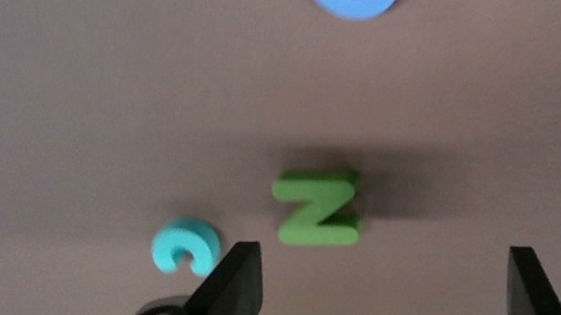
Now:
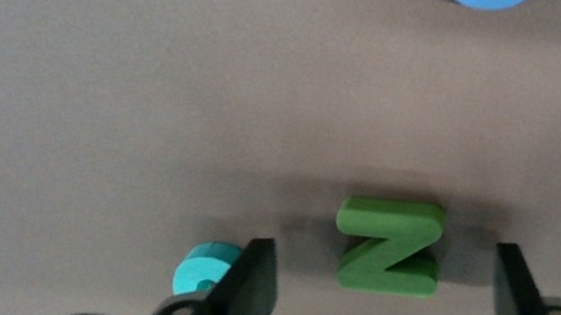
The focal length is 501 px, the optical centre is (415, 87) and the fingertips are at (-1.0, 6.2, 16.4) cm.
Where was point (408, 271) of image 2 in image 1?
[334, 224]
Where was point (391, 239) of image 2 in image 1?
[317, 201]
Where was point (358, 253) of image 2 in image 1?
[293, 214]
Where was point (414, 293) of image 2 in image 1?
[342, 241]
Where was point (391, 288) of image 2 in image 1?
[323, 239]
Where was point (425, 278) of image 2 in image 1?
[348, 228]
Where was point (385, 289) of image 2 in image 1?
[318, 241]
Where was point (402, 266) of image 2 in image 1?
[328, 221]
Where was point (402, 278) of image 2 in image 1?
[330, 230]
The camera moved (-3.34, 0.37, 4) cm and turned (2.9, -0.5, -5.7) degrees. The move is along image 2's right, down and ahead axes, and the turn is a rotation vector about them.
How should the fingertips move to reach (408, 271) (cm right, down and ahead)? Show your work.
In image 1: (334, 224)
Lens distortion: small
Corrected for the turn = (334, 224) rotated by (-2.9, 0.5, 5.7) degrees = (323, 243)
Shift in x = 323 − 408 = -85 px
Pixels from centre = 323 − 415 = -92 px
Depth = (focal length × move right − pixels from centre × move ahead) ÷ shift = (501 × (-3.34) − (-92) × 4) ÷ (-85) = (-1673.34 − (-368)) ÷ (-85) = -1305.34 ÷ (-85) = 15.4 cm
Right of the camera = (x − centre x) × depth ÷ focal length = (408 − 415) × 15.4 ÷ 501 = -0.2 cm
Down from the camera = (y − centre y) × depth ÷ focal length = (271 − 87) × 15.4 ÷ 501 = 5.7 cm
From the fingertips = (right, down, depth) − fingertips = (-0.2, 5.7, 15.4) − (-1.0, 6.2, 16.4) = (0.8, -0.5, -1.0) cm
If I closed now, would that point be between the fingertips? yes
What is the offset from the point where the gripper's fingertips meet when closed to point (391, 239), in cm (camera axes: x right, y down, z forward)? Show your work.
In image 1: (317, 201)
Lens distortion: small
Corrected for the turn = (317, 201) rotated by (-2.9, 0.5, 5.7) degrees = (308, 217)
Shift in x = 308 − 391 = -83 px
Pixels from centre = 308 − 415 = -107 px
Depth = (focal length × move right − pixels from centre × move ahead) ÷ shift = (501 × (-3.34) − (-107) × 4) ÷ (-83) = (-1673.34 − (-428)) ÷ (-83) = -1245.34 ÷ (-83) = 15.0 cm
Right of the camera = (x − centre x) × depth ÷ focal length = (391 − 415) × 15.0 ÷ 501 = -0.7 cm
Down from the camera = (y − centre y) × depth ÷ focal length = (239 − 87) × 15.0 ÷ 501 = 4.6 cm
From the fingertips = (right, down, depth) − fingertips = (-0.7, 4.6, 15.0) − (-1.0, 6.2, 16.4) = (0.3, -1.6, -1.4) cm
If I closed now, would that point be between the fingertips? maybe
